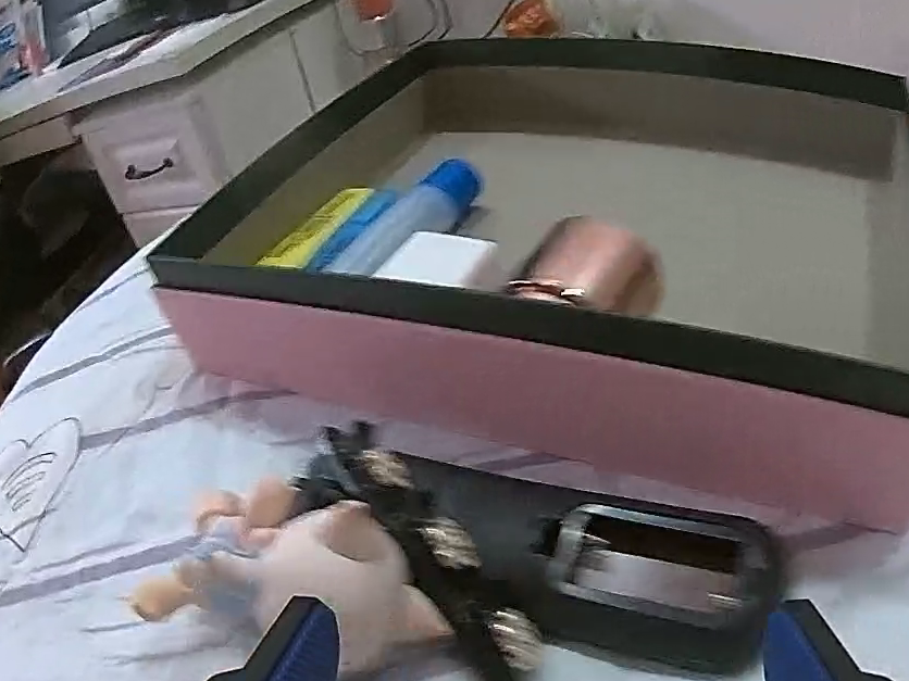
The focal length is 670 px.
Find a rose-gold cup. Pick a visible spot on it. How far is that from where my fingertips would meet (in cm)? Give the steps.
Where the fingertips would meet: pixel (553, 620), depth ≈ 12.9 cm
Rose-gold cup: pixel (592, 262), depth ≈ 20.3 cm
Ahead = object depth − fingertip depth = 20.3 − 12.9 = 7.4 cm
Right of the fingertips ≈ 1.3 cm
Down from the fingertips ≈ -9.0 cm
Distance = √(ahead² + right² + down²) = √(7.4² + 1.3² + (-9.0)²) = 11.7 cm
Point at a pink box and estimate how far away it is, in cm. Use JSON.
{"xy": [791, 375], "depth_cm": 15.5}
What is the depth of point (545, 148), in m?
0.347
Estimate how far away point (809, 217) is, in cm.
28.4
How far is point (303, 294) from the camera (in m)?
0.202
